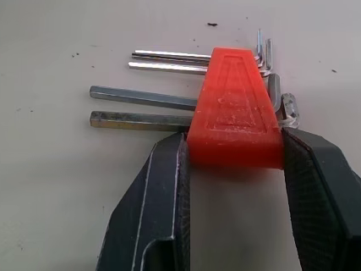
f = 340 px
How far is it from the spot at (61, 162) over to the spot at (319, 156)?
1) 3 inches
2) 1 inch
1) 3 inches
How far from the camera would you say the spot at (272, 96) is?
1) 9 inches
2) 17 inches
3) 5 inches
3) 5 inches
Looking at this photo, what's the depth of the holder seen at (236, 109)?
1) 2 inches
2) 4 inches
2) 4 inches
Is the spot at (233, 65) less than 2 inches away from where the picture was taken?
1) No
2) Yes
1) No
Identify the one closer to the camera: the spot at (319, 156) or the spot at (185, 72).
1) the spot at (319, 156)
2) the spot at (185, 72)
1) the spot at (319, 156)
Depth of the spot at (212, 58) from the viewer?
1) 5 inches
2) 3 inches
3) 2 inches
1) 5 inches
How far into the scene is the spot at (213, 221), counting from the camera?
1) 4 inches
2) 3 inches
1) 4 inches
